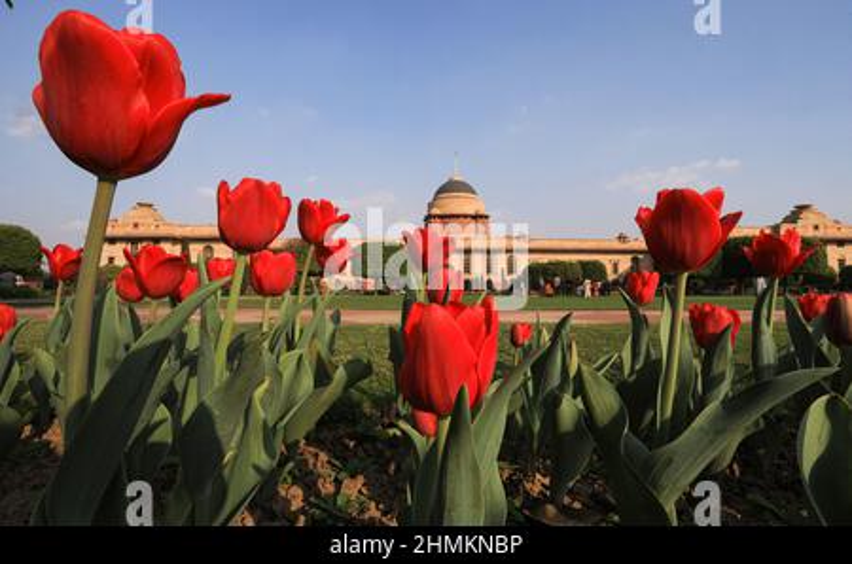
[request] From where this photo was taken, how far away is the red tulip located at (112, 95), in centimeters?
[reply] 27.7 centimeters
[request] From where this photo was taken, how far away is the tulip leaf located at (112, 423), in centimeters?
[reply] 29.0 centimeters
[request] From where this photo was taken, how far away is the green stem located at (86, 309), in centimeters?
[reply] 28.0 centimeters
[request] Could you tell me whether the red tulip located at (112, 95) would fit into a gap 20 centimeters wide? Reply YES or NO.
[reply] YES
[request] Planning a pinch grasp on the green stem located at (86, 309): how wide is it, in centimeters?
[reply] 0.8 centimeters
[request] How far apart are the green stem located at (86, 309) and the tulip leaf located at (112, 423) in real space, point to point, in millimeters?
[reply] 51 millimeters
